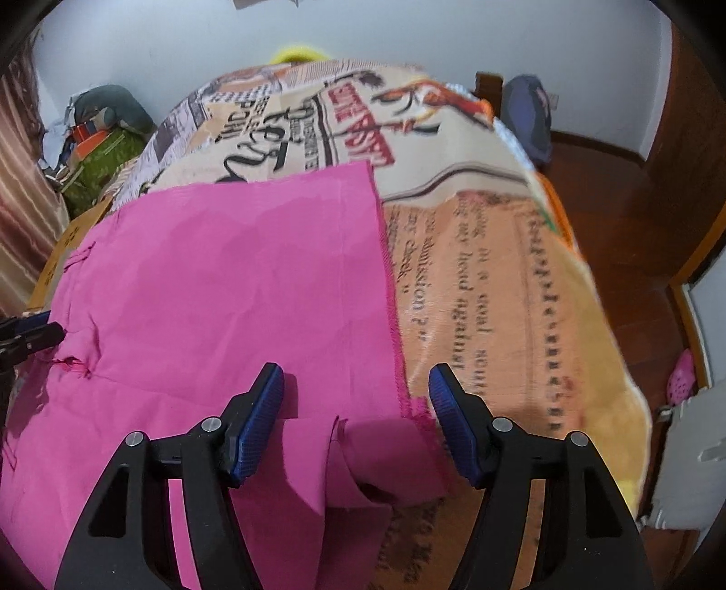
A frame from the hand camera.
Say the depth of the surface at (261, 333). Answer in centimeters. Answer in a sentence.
Looking through the camera, the surface at (261, 333) is about 13.0 cm away.

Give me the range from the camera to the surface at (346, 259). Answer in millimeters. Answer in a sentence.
The surface at (346, 259) has a depth from the camera of 154 mm.

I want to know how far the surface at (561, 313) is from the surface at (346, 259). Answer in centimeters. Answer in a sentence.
Taking depth into account, the surface at (561, 313) and the surface at (346, 259) are 12.4 cm apart.

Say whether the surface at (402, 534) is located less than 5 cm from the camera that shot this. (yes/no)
no

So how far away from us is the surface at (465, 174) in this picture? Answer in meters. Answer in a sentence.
In this image, the depth of the surface at (465, 174) is roughly 0.168 m.

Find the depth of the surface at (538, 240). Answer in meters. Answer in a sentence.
The depth of the surface at (538, 240) is 0.144 m.

